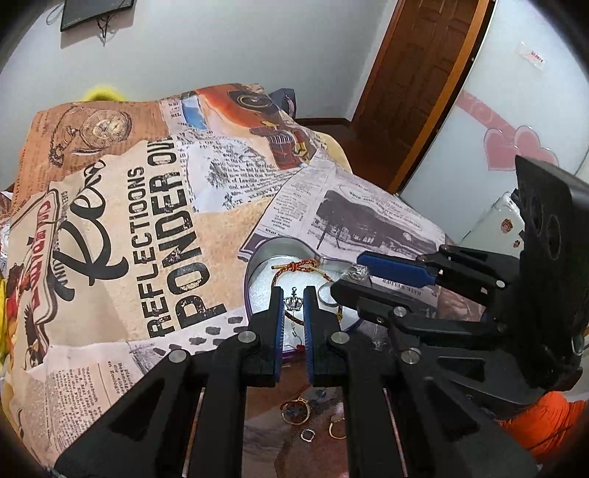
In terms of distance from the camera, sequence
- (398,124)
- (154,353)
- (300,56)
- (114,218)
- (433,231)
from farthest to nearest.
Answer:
(398,124), (300,56), (433,231), (114,218), (154,353)

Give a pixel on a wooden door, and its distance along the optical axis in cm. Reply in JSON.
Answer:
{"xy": [416, 74], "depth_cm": 124.7}

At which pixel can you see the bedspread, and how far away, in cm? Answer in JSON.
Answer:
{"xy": [147, 220], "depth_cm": 20.4}

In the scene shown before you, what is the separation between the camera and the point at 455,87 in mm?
686

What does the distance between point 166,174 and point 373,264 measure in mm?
252

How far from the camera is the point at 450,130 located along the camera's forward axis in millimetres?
845

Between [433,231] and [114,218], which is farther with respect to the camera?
[433,231]

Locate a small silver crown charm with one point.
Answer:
(293, 301)

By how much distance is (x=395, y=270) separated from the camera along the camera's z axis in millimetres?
145

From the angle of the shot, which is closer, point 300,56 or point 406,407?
point 406,407

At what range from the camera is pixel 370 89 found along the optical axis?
165.7cm

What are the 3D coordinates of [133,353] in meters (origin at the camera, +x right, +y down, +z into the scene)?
(-0.121, 0.087, 0.120)

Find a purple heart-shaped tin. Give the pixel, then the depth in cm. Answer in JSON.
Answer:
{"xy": [257, 257], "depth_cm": 17.9}

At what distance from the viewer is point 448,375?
0.169ft

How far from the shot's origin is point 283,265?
184 mm

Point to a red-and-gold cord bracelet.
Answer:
(298, 265)

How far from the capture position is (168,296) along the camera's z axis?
17.0 cm

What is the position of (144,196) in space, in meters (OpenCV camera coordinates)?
(-0.175, -0.047, 0.216)

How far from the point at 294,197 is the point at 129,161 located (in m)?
0.231

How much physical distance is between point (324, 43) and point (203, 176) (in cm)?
170.3

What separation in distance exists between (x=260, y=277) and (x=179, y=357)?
111 millimetres

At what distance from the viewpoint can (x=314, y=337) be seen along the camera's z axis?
0.081 metres
